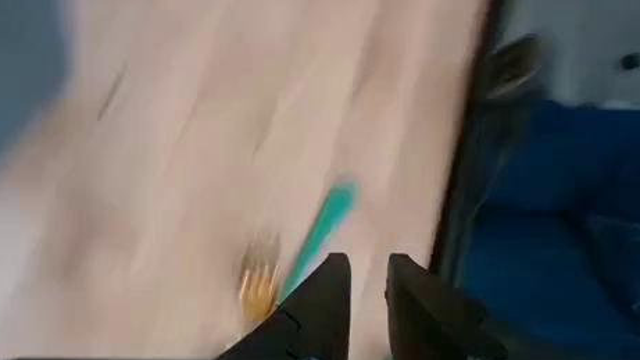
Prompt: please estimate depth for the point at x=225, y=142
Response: 27.2 cm

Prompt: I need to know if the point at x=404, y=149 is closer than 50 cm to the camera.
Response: yes

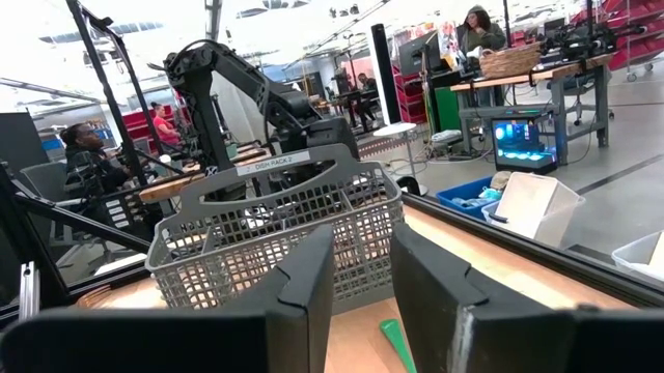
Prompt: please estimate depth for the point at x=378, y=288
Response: 45.3 cm

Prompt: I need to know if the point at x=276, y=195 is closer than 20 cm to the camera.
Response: no

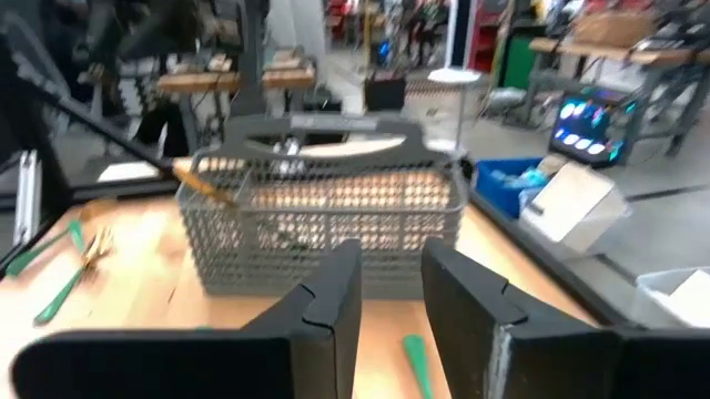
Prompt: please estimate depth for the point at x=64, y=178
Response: 64.8 cm

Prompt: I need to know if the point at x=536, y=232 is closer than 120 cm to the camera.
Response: no

